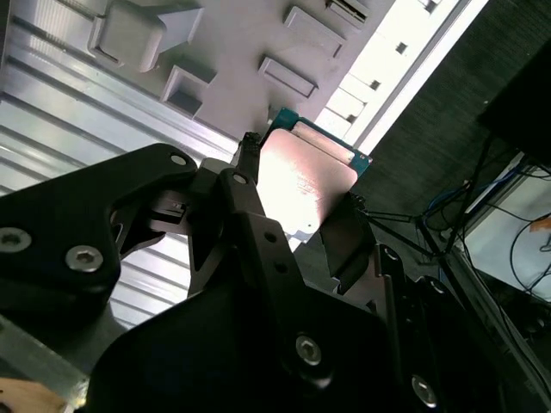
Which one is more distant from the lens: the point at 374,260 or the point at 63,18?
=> The point at 63,18
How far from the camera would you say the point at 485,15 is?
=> 101.5 centimeters
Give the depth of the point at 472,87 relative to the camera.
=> 112.7 centimeters
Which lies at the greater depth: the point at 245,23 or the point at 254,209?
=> The point at 245,23
